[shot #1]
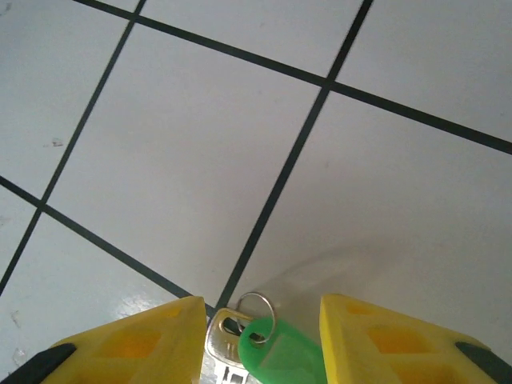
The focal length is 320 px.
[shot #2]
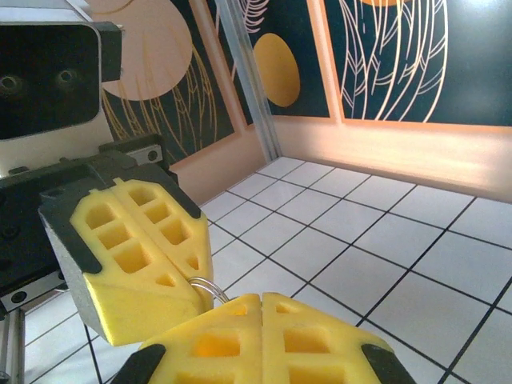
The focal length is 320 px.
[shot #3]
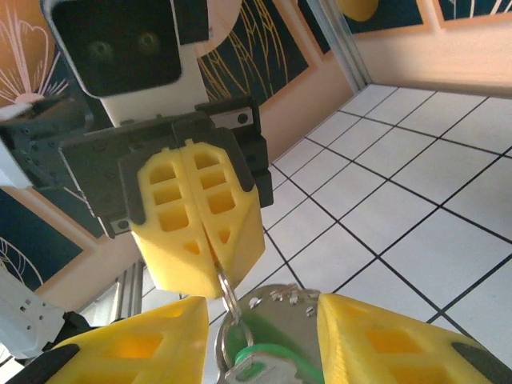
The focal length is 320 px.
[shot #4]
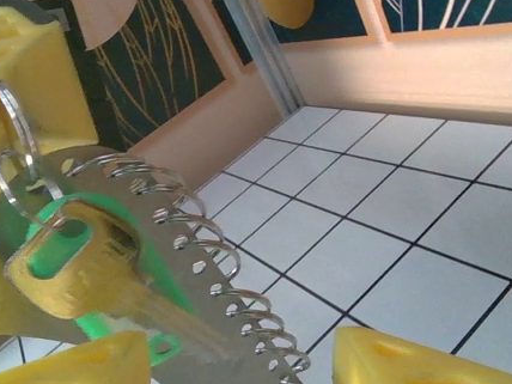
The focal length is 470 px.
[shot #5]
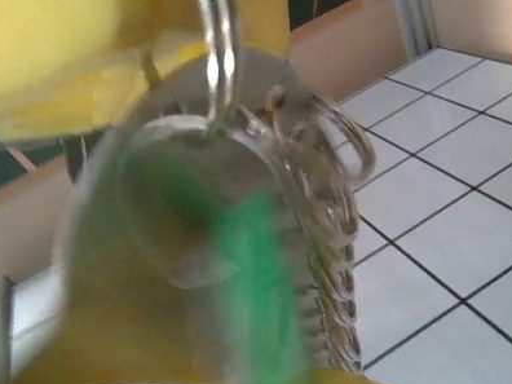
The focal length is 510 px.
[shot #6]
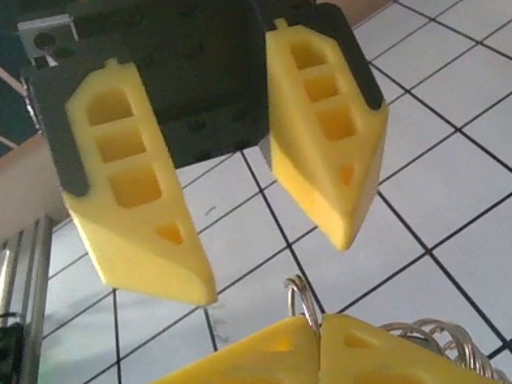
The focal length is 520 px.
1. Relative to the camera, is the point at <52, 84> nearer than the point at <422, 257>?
yes
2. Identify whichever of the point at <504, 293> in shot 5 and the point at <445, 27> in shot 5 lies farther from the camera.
the point at <445, 27> in shot 5
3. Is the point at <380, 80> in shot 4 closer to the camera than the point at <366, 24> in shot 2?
no
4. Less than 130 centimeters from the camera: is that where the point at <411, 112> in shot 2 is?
yes
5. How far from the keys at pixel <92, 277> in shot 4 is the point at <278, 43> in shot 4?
approximately 79.3 centimeters
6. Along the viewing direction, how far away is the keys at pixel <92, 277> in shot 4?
approximately 10.8 centimeters
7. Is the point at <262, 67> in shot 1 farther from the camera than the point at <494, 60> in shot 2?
no
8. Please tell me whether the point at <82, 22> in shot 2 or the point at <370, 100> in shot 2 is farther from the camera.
the point at <370, 100> in shot 2
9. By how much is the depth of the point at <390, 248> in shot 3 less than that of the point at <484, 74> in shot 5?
26.1 centimeters
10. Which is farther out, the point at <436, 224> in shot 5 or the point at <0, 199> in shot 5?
the point at <0, 199> in shot 5
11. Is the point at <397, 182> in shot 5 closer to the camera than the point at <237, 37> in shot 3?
yes
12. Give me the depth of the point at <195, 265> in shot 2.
approximately 11.7 centimeters
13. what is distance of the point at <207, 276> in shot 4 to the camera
approximately 12.1 centimeters
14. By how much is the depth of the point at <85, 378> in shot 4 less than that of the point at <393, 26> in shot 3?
51.8 centimeters
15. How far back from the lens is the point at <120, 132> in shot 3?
approximately 14.9 centimeters
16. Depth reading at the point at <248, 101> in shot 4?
approximately 87.1 centimeters
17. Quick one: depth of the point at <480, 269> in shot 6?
approximately 38.0 centimeters
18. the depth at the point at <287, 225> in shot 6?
approximately 52.5 centimeters
